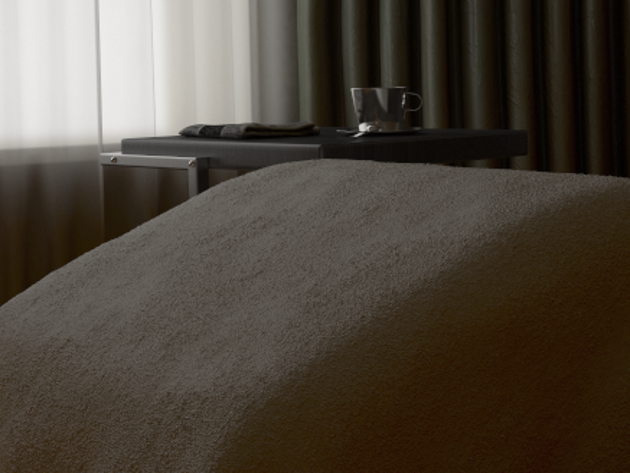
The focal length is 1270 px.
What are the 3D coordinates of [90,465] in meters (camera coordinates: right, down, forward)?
(-0.20, 0.20, 1.14)

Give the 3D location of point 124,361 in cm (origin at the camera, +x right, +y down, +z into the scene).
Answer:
(-17, 11, 118)

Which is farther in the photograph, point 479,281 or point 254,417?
point 479,281

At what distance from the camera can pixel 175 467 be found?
1.03m

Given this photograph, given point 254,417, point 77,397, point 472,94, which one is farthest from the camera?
point 472,94

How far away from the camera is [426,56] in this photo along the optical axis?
3.00 meters

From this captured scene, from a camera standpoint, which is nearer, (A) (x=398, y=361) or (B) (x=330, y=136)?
(A) (x=398, y=361)

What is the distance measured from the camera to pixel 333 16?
312 centimetres

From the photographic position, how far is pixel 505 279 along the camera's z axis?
43.8 inches

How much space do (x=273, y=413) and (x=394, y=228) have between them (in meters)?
0.29

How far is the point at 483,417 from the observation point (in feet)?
3.59

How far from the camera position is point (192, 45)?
9.74 ft

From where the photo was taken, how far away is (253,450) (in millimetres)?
988

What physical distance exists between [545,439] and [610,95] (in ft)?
6.77

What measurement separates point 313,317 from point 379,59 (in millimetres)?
2069

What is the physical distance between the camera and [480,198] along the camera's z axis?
4.08 ft

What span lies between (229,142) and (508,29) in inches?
45.8

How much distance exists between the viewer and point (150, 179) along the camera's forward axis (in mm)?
2938

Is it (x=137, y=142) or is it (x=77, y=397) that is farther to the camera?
(x=137, y=142)

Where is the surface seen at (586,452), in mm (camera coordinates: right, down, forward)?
(238, 187, 1162)

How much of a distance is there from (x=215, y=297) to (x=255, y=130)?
933 mm

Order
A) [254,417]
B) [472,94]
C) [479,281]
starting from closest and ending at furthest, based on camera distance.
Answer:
[254,417]
[479,281]
[472,94]

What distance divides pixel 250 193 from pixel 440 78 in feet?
5.13
